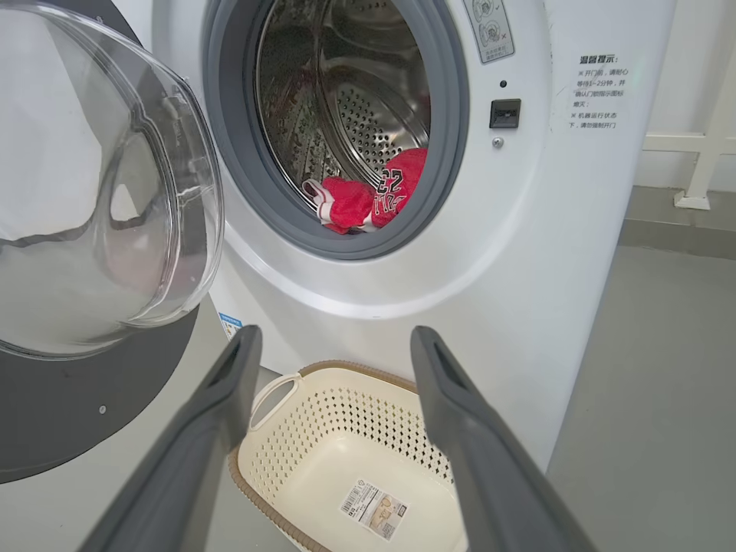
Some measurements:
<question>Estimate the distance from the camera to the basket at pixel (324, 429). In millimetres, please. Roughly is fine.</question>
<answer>603 mm</answer>
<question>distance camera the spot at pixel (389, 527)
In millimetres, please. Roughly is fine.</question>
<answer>488 mm</answer>
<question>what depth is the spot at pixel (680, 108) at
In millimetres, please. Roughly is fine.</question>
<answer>1074 mm</answer>
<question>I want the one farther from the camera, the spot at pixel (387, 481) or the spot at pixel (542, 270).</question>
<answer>The spot at pixel (387, 481)</answer>
